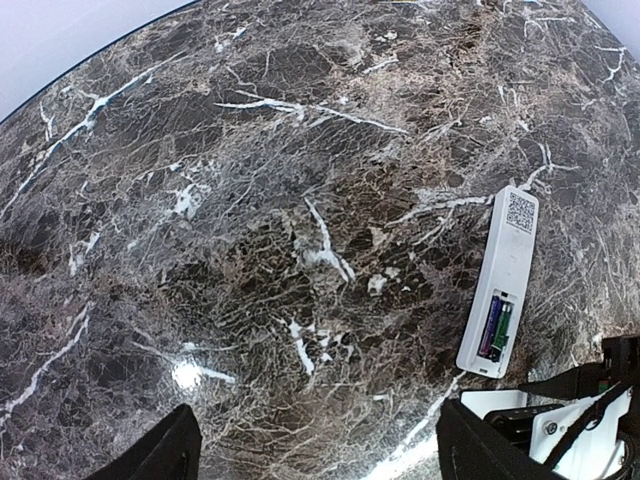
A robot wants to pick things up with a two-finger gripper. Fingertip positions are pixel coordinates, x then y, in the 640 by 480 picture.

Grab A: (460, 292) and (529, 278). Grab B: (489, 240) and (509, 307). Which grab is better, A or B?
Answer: A

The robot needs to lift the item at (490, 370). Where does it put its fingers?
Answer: [[467, 267], [526, 291]]

